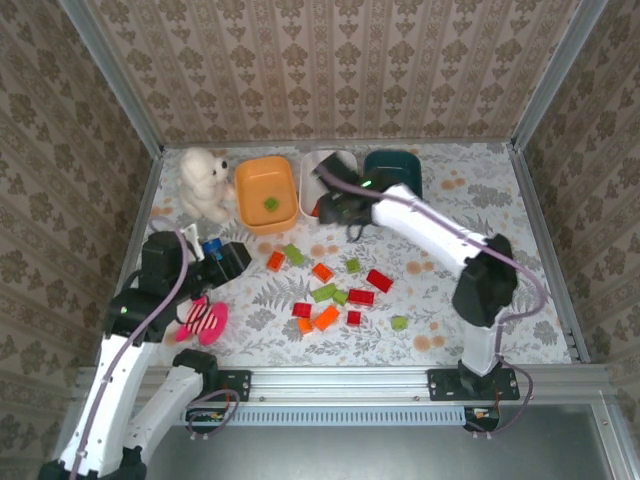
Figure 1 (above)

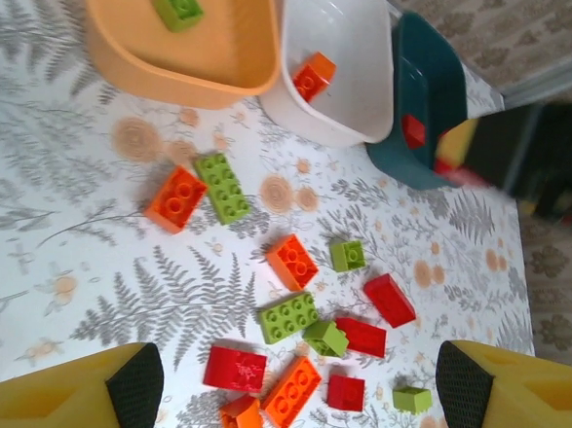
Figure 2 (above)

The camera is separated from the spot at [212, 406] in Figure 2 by 0.315m.
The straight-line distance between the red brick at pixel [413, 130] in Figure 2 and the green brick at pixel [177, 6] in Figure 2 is 0.337m.
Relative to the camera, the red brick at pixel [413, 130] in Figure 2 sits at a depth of 0.525m.
